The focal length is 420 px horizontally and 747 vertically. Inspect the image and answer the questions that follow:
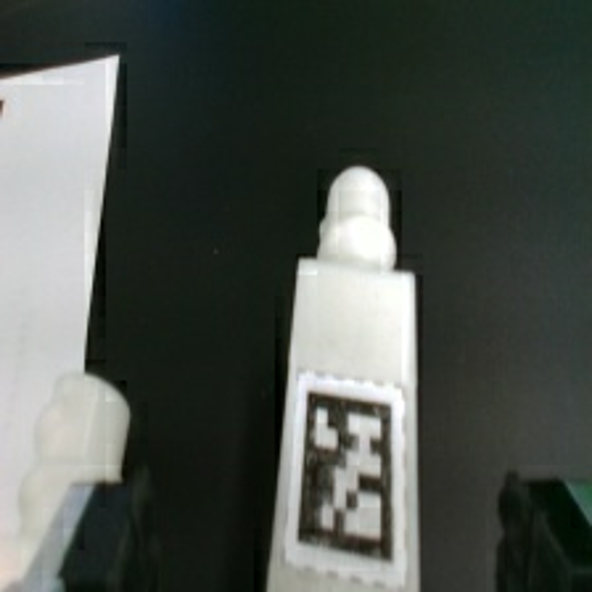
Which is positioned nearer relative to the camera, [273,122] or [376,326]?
[376,326]

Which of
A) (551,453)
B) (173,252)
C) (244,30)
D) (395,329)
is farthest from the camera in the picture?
(244,30)

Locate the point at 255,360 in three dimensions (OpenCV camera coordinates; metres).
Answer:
(-0.015, 0.013, 0.136)

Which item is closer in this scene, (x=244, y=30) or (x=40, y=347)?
(x=40, y=347)

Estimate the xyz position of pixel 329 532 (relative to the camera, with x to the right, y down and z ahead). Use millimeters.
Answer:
(6, 28, 86)

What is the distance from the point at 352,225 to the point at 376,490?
0.047 metres

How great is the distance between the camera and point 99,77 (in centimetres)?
18.6

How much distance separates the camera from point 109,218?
159 millimetres

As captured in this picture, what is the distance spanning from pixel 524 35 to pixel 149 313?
0.172m

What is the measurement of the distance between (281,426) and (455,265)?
0.226ft

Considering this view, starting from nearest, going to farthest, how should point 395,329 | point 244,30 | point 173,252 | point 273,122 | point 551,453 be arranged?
point 395,329 < point 551,453 < point 173,252 < point 273,122 < point 244,30

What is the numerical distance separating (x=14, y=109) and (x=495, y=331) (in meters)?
0.199

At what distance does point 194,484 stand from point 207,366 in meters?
0.023

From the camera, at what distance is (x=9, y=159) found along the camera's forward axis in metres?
0.171

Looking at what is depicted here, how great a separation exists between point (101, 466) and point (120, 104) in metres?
0.108

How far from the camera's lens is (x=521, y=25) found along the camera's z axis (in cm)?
19.0

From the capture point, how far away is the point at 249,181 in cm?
16.3

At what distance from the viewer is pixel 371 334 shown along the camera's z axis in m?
0.102

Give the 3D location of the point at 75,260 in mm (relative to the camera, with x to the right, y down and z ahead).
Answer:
(-82, -6, 152)

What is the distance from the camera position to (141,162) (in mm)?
168

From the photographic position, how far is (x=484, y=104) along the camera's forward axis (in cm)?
17.3

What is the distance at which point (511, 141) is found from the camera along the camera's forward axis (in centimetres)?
16.5

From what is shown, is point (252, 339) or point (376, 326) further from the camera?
point (252, 339)
